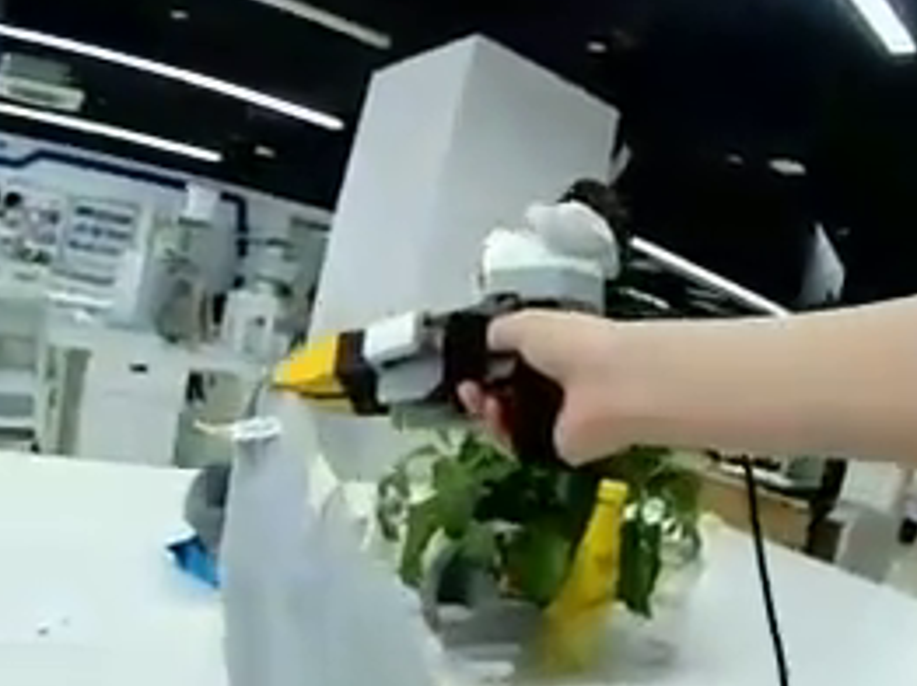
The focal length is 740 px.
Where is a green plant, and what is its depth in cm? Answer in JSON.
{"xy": [509, 519], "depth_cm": 80.1}
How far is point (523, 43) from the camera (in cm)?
355.8
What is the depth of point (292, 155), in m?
5.72
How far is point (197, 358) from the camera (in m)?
2.90
